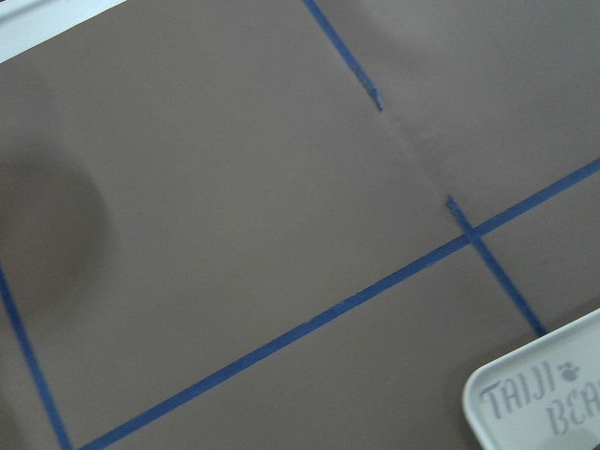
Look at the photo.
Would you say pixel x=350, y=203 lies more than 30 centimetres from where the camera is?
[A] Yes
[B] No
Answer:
A
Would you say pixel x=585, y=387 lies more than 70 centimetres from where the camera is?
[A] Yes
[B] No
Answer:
B
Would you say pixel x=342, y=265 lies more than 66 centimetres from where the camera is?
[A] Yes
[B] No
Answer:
B
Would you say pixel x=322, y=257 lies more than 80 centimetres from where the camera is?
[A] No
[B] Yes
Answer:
A
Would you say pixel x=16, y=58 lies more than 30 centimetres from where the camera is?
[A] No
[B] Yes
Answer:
B
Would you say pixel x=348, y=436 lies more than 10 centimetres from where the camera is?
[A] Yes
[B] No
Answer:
A
